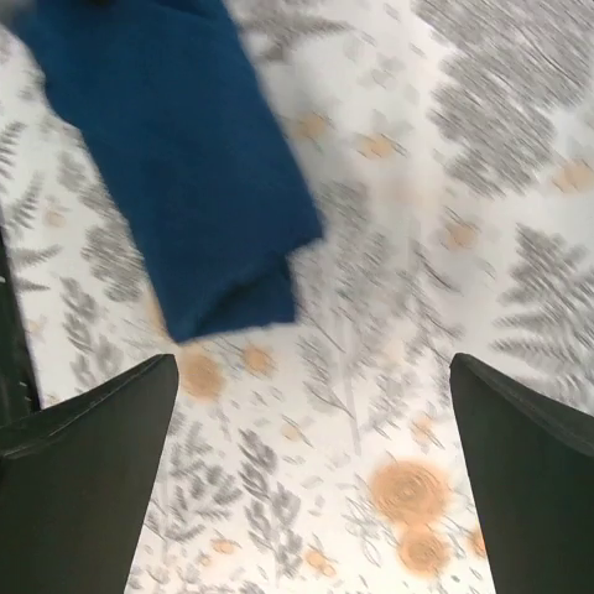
Relative to the jaws, the side-to-side position of the blue cloth at (152, 77) is 6.8 centimetres left.
The approach depth from the fingertips to the blue cloth at (152, 77) is about 11.9 centimetres.
